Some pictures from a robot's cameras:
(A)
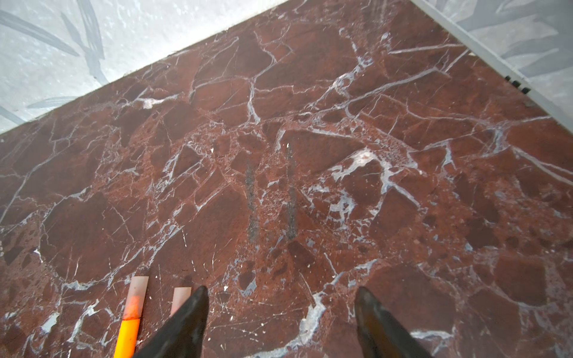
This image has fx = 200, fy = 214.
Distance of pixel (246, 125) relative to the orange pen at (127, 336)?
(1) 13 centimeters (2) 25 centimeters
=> (2) 25 centimeters
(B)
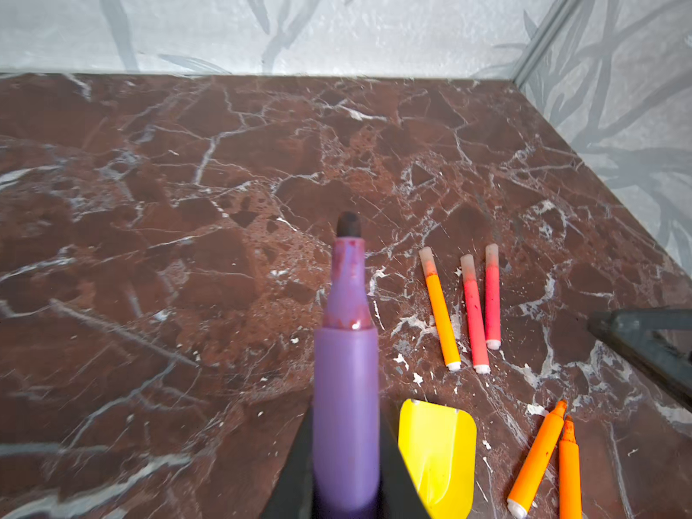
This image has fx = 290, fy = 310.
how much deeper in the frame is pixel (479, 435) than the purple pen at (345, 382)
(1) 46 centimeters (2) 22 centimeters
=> (2) 22 centimeters
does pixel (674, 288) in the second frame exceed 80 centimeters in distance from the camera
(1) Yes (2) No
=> (2) No
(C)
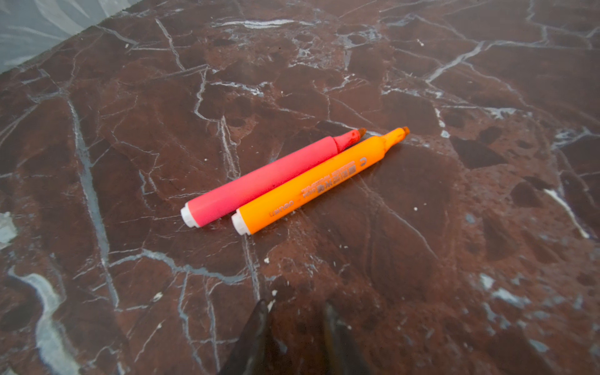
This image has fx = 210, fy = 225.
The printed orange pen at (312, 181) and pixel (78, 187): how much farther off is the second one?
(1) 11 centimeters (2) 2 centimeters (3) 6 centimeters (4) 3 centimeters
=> (4) 3 centimeters
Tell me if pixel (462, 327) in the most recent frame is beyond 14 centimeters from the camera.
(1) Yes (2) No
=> (2) No
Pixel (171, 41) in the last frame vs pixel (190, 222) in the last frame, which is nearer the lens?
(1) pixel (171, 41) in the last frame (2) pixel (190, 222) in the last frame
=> (2) pixel (190, 222) in the last frame
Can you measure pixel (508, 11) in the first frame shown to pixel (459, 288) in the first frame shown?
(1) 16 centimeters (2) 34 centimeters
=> (2) 34 centimeters
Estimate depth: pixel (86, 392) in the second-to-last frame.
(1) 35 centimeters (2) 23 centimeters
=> (2) 23 centimeters
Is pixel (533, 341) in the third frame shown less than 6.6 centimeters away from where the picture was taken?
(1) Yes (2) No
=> (2) No
